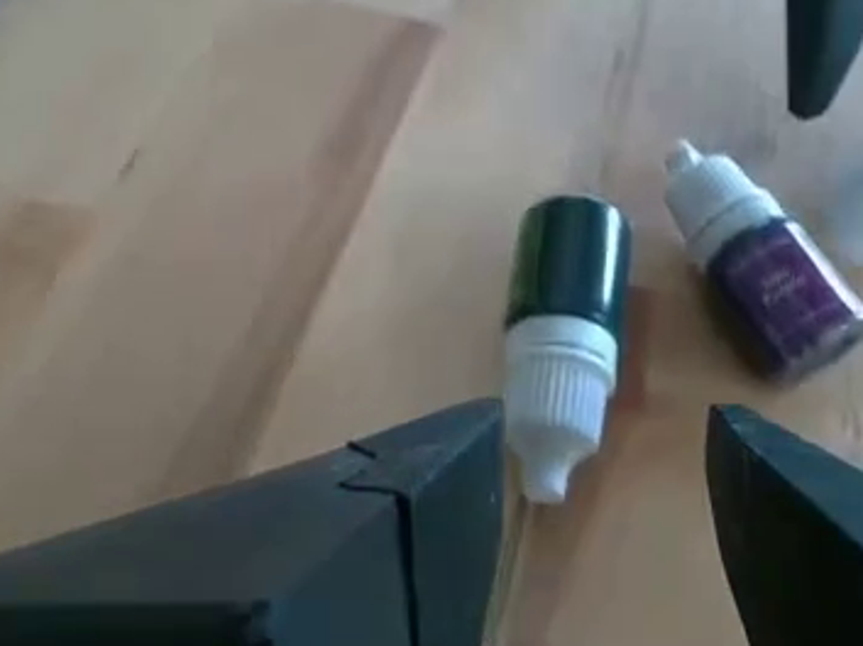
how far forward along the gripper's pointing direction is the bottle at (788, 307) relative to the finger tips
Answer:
About 26 millimeters
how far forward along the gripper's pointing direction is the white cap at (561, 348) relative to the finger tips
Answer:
About 15 millimeters
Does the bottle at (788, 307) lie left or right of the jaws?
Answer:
Right
